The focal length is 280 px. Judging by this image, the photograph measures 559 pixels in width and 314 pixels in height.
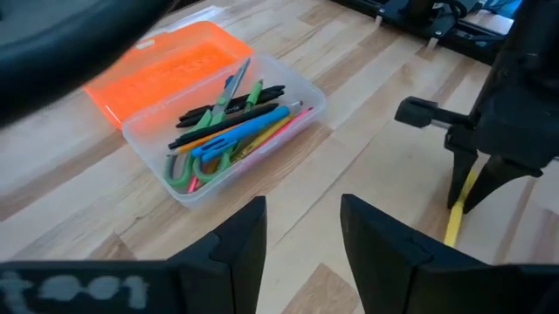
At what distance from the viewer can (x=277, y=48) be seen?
0.473 metres

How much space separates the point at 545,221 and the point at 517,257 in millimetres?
64

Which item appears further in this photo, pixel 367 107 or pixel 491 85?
pixel 367 107

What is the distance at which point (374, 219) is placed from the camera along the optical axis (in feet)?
0.272

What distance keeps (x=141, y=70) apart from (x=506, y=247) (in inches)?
19.98

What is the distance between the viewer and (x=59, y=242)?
27.1cm

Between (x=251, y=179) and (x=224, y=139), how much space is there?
55 millimetres

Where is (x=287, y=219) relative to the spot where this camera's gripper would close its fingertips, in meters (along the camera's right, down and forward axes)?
(-0.004, 0.042, 0.183)

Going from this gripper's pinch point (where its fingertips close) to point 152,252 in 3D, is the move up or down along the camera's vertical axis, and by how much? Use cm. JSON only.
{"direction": "down", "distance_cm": 6.9}

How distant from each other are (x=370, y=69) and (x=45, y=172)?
456 mm

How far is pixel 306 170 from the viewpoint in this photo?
1.079ft

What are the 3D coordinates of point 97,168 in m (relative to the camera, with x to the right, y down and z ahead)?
(-0.211, 0.010, 0.321)

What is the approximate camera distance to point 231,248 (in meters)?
0.065

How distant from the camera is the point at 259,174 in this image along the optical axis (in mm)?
323

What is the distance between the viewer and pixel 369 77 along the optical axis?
17.15 inches

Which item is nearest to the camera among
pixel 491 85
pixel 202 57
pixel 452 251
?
pixel 452 251

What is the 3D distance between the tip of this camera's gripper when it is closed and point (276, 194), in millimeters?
201

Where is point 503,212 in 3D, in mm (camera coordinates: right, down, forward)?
(242, 57, 305)

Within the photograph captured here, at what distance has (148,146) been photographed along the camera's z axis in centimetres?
33.4

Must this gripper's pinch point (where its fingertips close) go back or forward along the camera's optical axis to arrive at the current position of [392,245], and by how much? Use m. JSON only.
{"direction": "back", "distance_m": 0.041}

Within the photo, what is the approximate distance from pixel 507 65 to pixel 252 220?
10.03 inches

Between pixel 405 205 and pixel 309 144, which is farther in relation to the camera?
pixel 309 144

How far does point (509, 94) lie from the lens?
22.0 centimetres

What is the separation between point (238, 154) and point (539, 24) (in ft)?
0.924

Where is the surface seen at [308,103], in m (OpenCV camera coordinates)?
(0.036, -0.075, 0.375)

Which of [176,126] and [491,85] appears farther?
[176,126]

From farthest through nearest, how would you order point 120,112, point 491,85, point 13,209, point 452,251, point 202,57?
1. point 202,57
2. point 120,112
3. point 13,209
4. point 491,85
5. point 452,251
